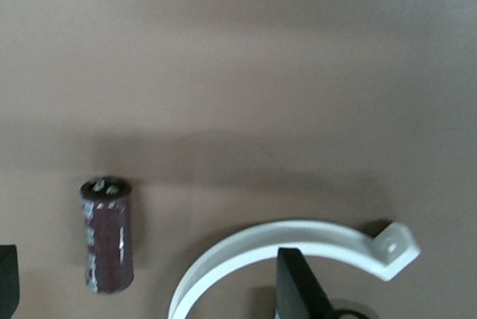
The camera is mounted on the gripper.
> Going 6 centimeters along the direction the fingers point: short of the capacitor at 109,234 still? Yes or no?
yes
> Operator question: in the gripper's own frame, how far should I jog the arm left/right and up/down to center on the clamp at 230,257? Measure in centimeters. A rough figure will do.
It's 4 centimeters right and 3 centimeters down.
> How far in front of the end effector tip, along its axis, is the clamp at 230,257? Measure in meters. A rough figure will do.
Roughly 0.09 meters.
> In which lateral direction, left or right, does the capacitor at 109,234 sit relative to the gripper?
Left for the capacitor at 109,234.
